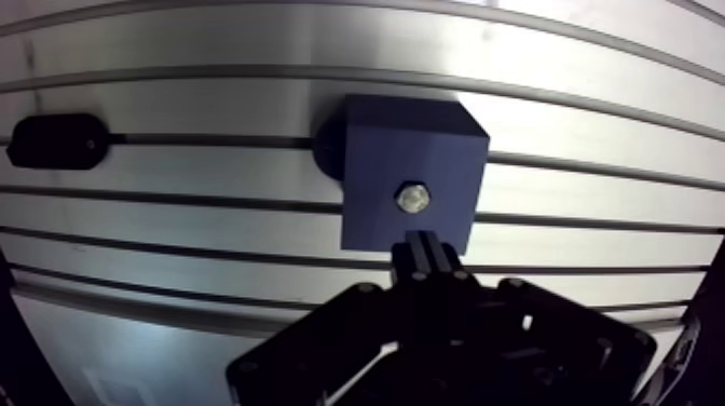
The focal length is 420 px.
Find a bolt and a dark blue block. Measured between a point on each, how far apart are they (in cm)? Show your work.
Bolt: pixel (411, 197), depth ≈ 21.8 cm
Dark blue block: pixel (416, 138), depth ≈ 20.4 cm
Difference in the image plane ≈ 2.9 cm
Depth difference = 21.8 - 20.4 = 1.4 cm
Distance = √(difference in the image plane² + depth difference²) = √(2.9² + 1.4²) = 3.2 cm
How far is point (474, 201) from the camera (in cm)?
22.0
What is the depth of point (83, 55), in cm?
24.8
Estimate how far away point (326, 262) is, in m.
0.336
